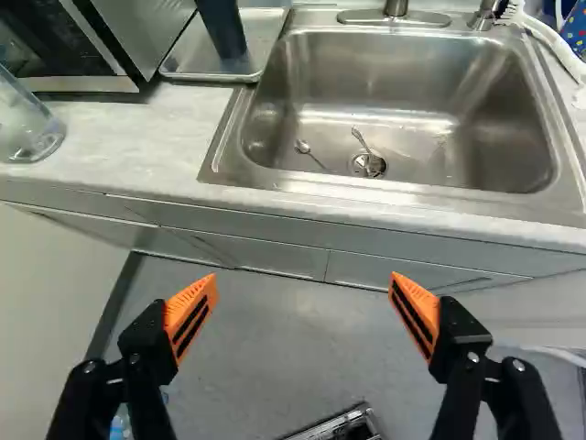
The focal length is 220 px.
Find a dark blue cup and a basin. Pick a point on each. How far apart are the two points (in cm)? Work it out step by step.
Dark blue cup: at (220, 27), depth ≈ 43.2 cm
Basin: at (411, 92), depth ≈ 59.1 cm
Difference in the image plane ≈ 46.5 cm
Depth difference = 59.1 - 43.2 = 15.9 cm
Straight-line distance = sqrt(difference in the image plane^2 + depth difference^2) = sqrt(46.5^2 + 15.9^2) = 49.1 cm
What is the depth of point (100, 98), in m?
0.481
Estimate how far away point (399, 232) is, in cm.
35.2
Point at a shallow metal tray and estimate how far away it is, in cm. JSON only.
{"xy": [187, 63], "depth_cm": 46.9}
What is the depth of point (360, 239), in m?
0.409
